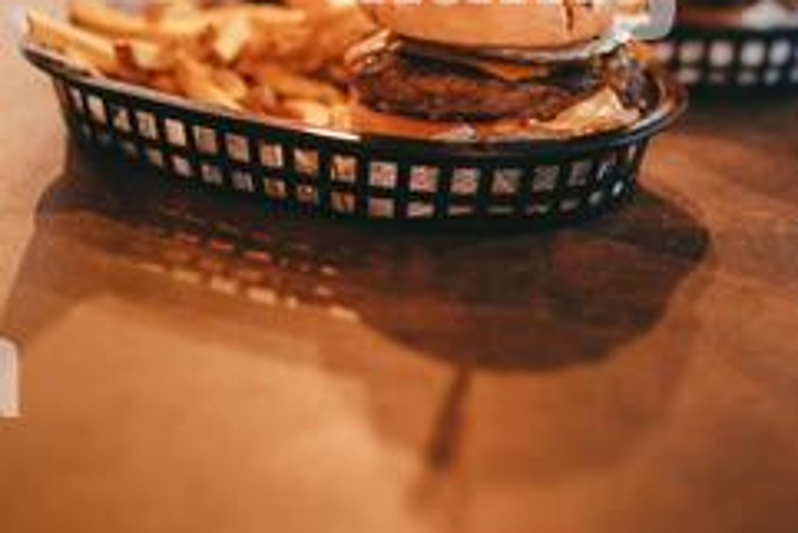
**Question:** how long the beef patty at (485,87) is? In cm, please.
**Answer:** about 11.5 centimetres

